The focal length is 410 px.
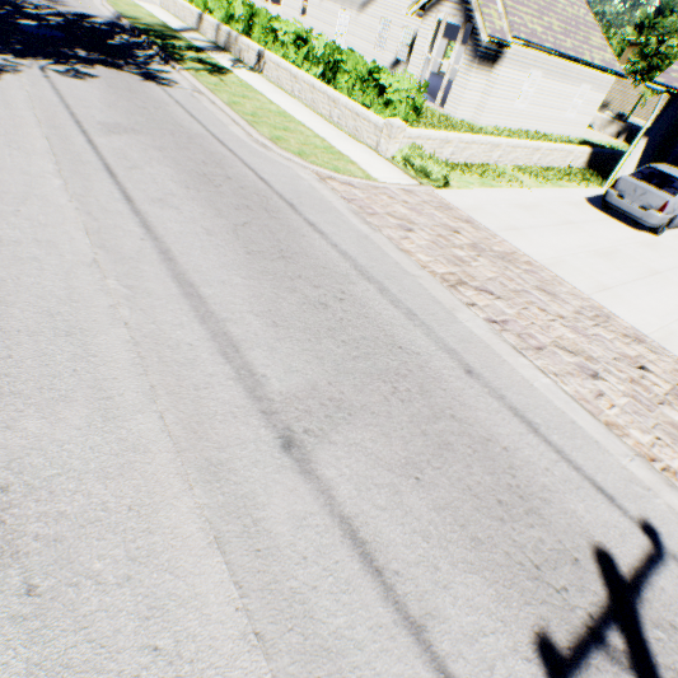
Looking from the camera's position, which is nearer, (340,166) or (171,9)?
(340,166)

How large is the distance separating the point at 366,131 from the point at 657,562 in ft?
38.4

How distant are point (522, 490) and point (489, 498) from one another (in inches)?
16.7

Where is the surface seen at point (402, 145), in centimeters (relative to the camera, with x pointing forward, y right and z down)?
(1160, 179, -541)

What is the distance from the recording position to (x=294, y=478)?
356 cm

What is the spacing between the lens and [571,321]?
22.8ft

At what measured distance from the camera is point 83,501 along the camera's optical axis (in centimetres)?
302

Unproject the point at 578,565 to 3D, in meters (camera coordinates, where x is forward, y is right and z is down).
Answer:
(3.57, 2.14, 2.03)

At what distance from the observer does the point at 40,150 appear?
7020 millimetres

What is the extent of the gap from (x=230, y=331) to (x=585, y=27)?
2705 cm

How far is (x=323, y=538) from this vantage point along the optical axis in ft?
10.6

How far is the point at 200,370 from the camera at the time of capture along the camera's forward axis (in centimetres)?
424

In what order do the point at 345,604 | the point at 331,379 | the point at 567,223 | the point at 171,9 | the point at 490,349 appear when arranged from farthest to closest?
the point at 171,9
the point at 567,223
the point at 490,349
the point at 331,379
the point at 345,604

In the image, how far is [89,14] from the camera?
55.1 feet

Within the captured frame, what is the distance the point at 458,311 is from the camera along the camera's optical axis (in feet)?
20.9

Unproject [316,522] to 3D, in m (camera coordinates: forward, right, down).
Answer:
(3.31, -0.19, 1.52)

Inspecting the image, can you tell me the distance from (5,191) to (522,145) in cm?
1490

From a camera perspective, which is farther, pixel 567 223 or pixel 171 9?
pixel 171 9

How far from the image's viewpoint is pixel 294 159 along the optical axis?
9.61 m

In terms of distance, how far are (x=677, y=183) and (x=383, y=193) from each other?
30.6ft

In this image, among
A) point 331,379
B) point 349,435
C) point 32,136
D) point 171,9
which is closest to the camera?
point 349,435

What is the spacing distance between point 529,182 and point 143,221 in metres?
12.6
